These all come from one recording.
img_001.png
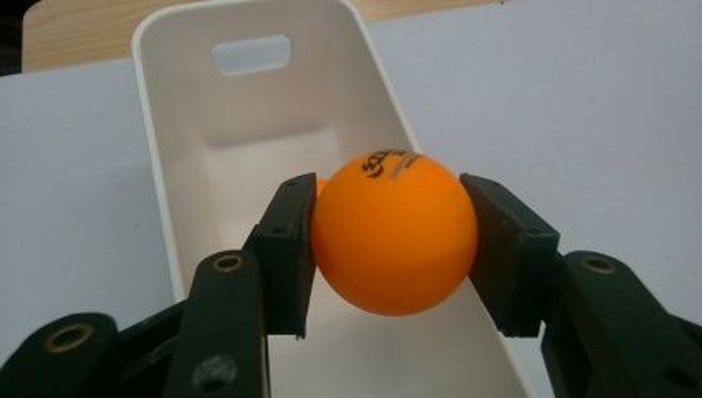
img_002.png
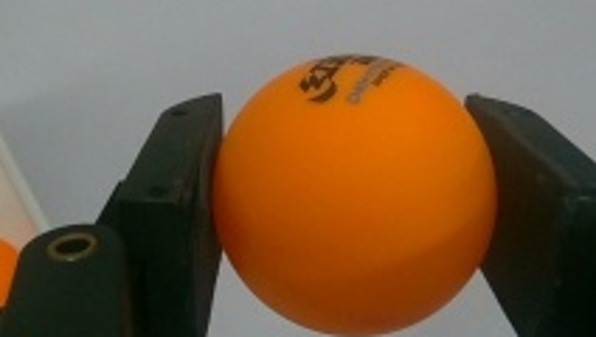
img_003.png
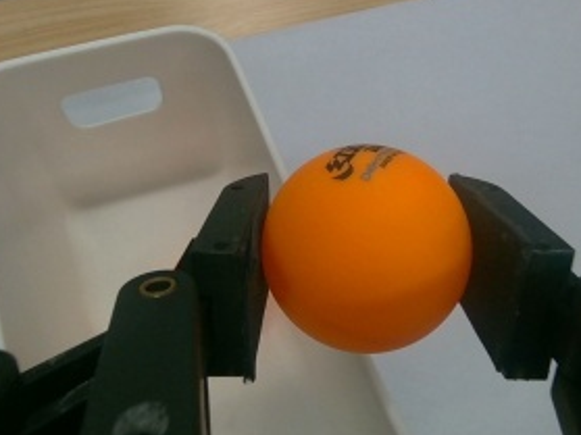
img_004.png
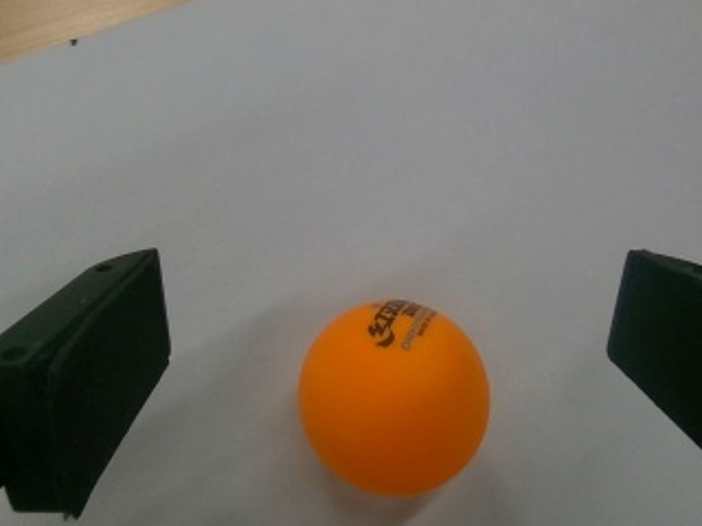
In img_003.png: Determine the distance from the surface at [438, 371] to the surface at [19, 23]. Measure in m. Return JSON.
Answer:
{"value_m": 0.355}
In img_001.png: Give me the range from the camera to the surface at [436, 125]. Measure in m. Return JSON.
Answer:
{"value_m": 0.267}
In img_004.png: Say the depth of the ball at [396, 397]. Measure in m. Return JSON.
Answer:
{"value_m": 0.088}
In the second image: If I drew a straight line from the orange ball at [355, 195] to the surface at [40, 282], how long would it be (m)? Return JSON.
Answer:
{"value_m": 0.038}
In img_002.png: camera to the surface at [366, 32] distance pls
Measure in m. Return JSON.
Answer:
{"value_m": 0.291}
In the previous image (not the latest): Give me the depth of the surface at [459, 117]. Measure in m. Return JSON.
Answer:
{"value_m": 0.292}
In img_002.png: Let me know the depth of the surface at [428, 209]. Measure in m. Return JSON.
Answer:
{"value_m": 0.080}
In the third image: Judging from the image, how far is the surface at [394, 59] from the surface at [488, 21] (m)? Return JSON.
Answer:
{"value_m": 0.088}
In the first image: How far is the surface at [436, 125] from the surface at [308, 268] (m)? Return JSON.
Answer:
{"value_m": 0.207}
